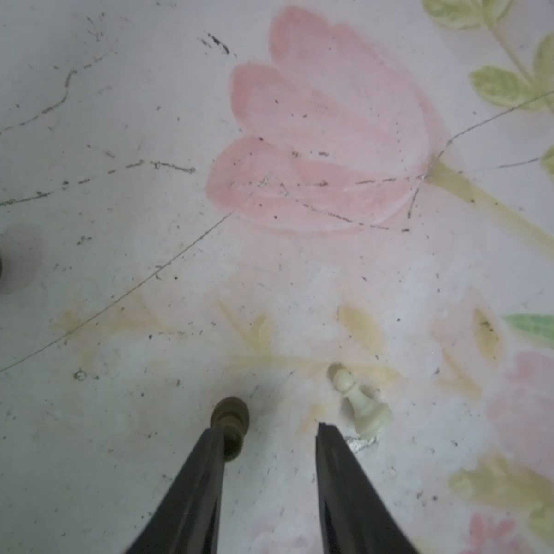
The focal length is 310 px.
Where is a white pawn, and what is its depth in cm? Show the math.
Pixel: (373, 416)
Endpoints: (349, 373), (379, 431)
Span in pixels = sqrt((379 - 349)^2 + (431 - 373)^2) = 65 px
Actual span: about 2.8 cm
Depth = focal length * actual span / span in pixels = 310 * 2.8 / 65 = 13.4 cm
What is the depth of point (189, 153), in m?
0.137
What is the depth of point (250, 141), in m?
0.140
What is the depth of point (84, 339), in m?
0.126
